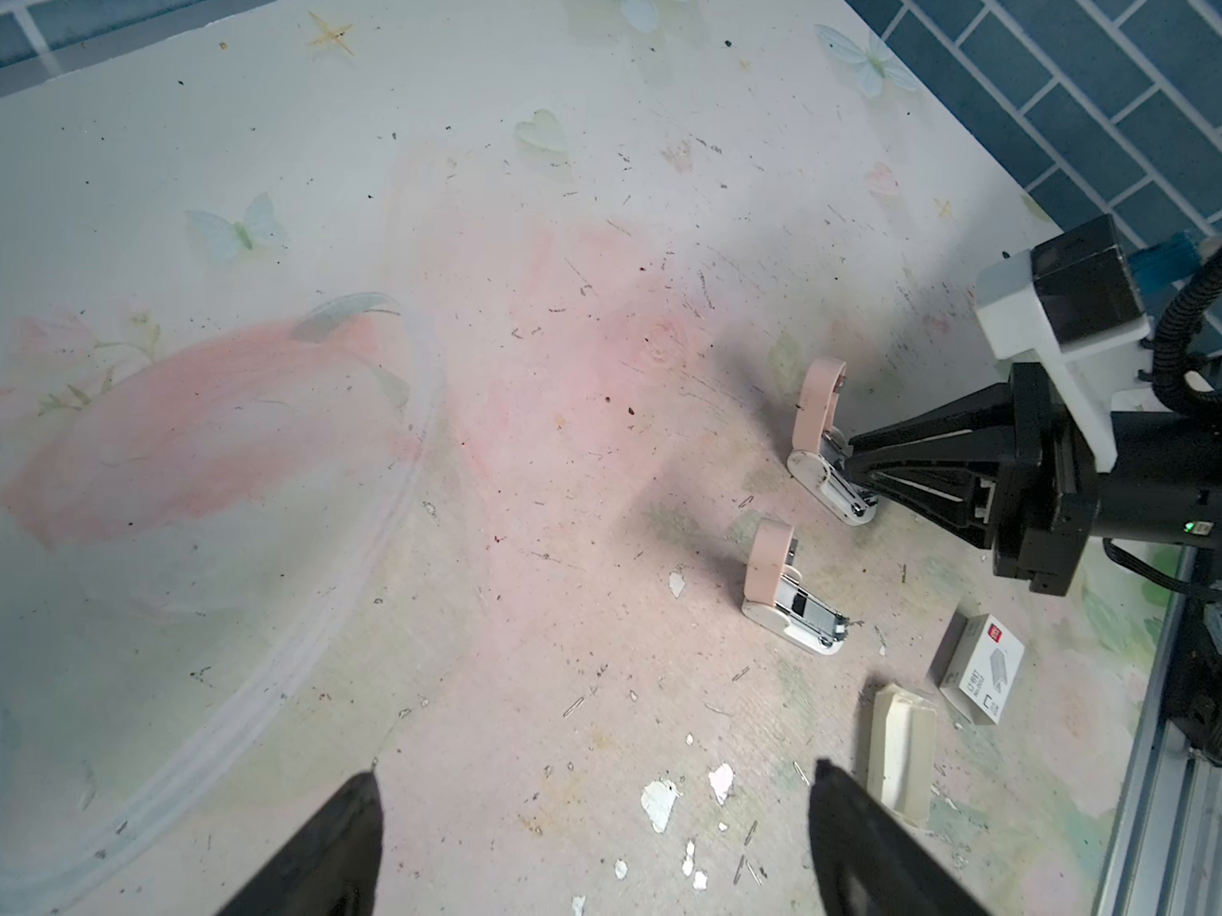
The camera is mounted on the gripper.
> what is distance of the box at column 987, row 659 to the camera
About 327 mm from the camera.
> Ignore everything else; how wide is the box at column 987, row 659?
Something like 38 mm.
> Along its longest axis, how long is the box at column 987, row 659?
Estimated 60 mm.
